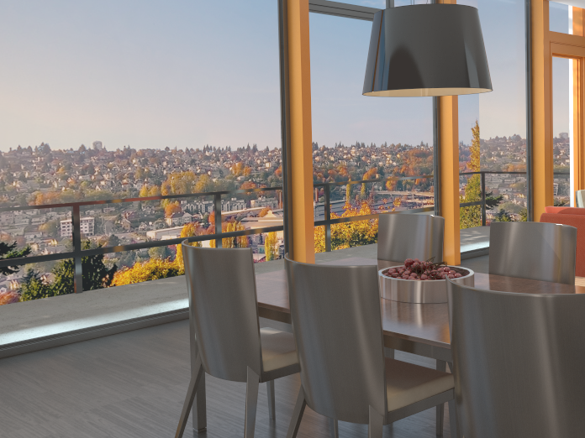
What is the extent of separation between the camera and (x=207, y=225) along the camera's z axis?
6218mm

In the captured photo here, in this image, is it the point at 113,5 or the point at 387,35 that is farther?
the point at 113,5

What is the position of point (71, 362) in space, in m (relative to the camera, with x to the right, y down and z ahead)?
(-1.44, 0.93, 5.00)

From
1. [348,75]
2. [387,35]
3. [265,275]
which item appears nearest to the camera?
[387,35]

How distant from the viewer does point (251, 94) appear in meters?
6.44

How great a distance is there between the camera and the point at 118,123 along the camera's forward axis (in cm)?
563

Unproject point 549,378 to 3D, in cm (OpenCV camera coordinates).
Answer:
(71, 44, 206)

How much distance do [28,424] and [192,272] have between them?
1.39 m

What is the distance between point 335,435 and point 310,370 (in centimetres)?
84

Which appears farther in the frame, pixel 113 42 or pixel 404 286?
pixel 113 42

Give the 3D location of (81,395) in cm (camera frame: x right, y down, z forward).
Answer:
(-118, 99, 432)

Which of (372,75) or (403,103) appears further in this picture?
(403,103)

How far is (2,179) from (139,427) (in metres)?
2.18

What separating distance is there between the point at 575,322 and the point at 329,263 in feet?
7.40

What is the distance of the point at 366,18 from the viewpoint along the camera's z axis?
7310 mm

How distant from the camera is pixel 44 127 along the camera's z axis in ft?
17.2

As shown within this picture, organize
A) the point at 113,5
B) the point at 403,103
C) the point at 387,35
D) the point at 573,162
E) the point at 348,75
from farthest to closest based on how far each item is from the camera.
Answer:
the point at 573,162 > the point at 403,103 > the point at 348,75 > the point at 113,5 > the point at 387,35

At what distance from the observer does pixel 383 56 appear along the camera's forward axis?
9.97 ft

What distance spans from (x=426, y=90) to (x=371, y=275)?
49.3 inches

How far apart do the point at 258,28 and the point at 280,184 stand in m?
1.39

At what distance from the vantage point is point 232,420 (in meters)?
3.84

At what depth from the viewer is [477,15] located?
10.1 ft

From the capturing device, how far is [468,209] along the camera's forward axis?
8655 mm
